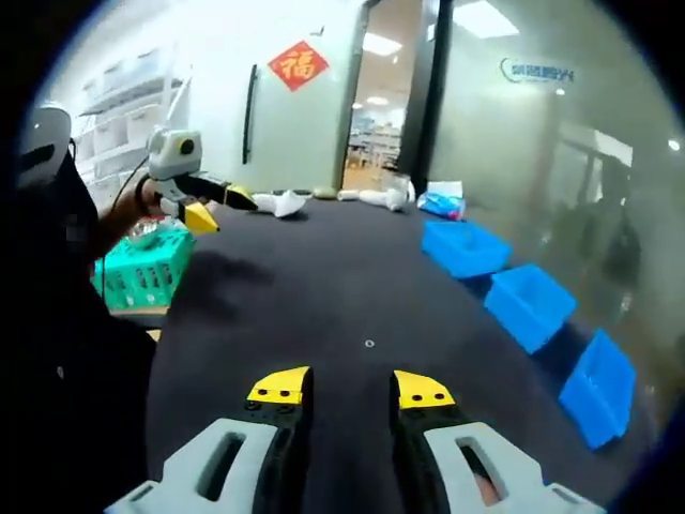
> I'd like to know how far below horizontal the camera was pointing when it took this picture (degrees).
30 degrees
